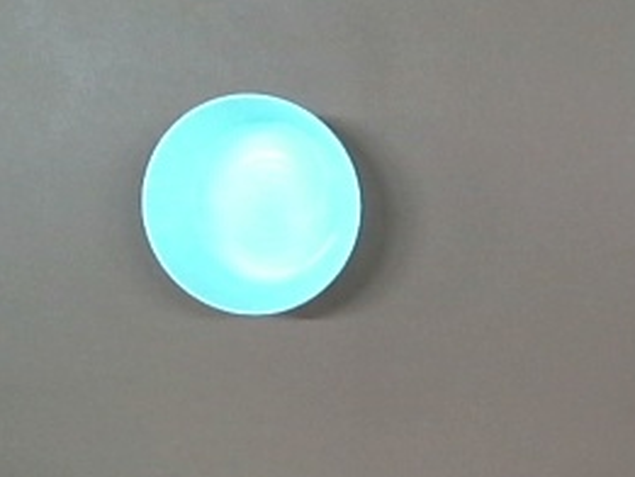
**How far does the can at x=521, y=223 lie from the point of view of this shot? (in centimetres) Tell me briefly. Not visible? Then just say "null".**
null

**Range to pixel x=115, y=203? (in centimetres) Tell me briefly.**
Measured from the camera, pixel x=115, y=203 is 58.4 centimetres away.

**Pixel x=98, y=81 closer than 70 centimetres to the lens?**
yes

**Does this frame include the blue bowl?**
yes

